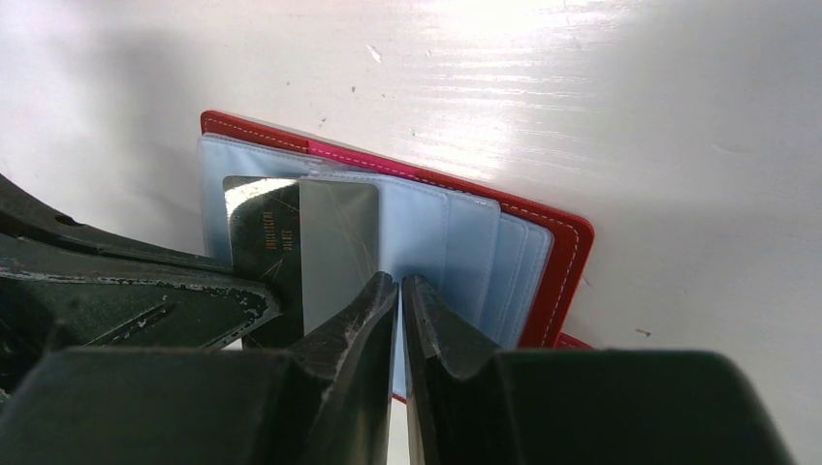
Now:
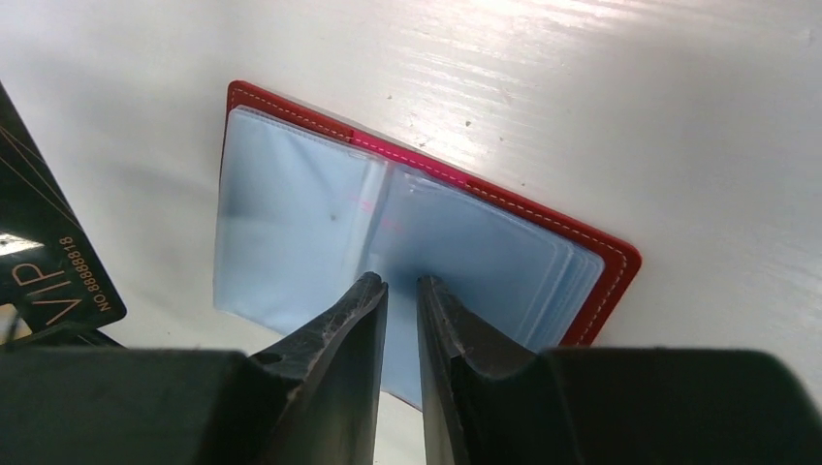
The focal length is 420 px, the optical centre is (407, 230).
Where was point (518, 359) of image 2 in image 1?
on the gripper
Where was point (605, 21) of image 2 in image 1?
out of view
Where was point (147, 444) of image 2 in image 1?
on the gripper
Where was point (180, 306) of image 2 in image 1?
hidden
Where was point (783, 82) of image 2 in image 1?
out of view
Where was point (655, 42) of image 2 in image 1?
out of view
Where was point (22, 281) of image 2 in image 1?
moved
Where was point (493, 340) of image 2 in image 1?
on the gripper
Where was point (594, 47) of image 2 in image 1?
out of view
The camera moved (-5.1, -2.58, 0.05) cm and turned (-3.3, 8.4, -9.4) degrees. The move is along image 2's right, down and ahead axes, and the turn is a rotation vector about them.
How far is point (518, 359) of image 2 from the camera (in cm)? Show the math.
Same point in image 1: it moves with the camera, so can't triangulate
Depth ≈ 7.3 cm
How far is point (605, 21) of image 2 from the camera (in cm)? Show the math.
Same point in image 1: out of view, so can't triangulate
Depth ≈ 11.0 cm
